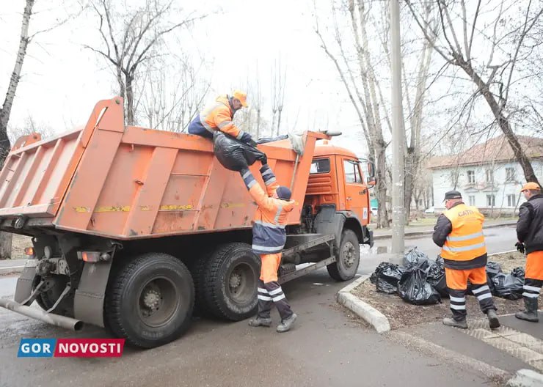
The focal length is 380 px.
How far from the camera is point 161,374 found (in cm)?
328

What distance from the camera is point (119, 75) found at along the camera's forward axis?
1298 centimetres

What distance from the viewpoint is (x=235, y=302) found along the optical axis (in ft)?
15.6

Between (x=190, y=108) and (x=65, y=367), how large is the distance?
18.1 m

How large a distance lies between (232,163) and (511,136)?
5.87m

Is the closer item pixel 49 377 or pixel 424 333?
pixel 49 377

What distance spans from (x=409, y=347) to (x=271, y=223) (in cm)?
189

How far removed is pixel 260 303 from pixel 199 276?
804 millimetres

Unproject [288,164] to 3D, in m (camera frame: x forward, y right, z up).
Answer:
(5.83, 0.26, 0.44)

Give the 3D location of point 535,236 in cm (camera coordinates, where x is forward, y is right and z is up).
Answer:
(445, 306, -50)

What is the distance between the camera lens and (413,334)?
3977 mm

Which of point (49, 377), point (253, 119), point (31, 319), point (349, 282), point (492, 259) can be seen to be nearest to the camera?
point (49, 377)

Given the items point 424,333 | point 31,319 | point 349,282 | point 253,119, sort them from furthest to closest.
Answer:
point 253,119
point 349,282
point 31,319
point 424,333

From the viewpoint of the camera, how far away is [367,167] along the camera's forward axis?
7.69m

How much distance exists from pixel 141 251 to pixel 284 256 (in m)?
2.11

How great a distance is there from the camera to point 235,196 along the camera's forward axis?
489 centimetres

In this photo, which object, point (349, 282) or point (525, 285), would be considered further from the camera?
point (349, 282)

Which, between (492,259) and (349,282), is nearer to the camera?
(349,282)

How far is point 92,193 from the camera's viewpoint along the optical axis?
11.7 ft

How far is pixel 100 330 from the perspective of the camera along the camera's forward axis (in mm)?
4496

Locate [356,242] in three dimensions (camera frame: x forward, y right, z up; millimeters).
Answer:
(7402, 1650, -942)

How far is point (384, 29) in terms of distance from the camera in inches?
440

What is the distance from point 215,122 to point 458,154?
18.9 feet
